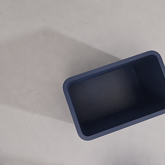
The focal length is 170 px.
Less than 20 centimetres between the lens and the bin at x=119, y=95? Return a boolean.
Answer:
False
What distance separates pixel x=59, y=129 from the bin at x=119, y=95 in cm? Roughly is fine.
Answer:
10
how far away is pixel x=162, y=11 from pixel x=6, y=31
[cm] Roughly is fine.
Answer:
23
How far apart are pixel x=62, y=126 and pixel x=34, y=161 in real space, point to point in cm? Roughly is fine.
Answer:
6
